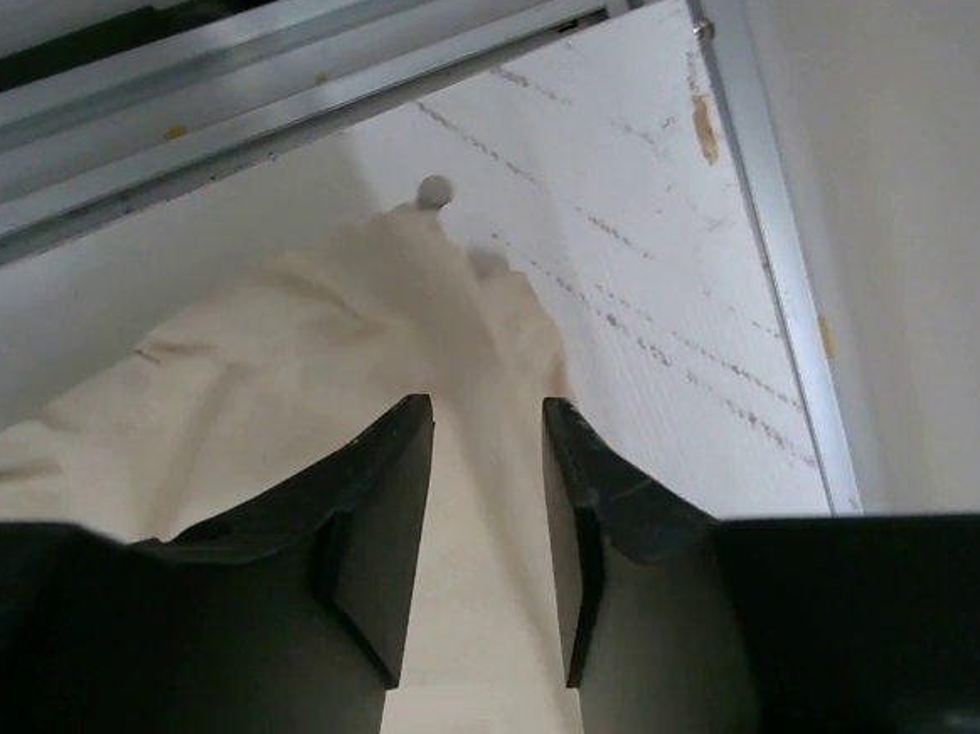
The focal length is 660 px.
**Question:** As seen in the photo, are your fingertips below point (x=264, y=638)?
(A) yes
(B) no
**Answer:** B

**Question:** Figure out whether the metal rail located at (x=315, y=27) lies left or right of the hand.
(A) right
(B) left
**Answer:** B

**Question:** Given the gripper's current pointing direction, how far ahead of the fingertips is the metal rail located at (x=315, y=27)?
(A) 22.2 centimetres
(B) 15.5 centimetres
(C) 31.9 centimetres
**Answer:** B

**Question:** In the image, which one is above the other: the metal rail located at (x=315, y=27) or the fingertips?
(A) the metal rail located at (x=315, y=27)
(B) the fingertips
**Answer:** A

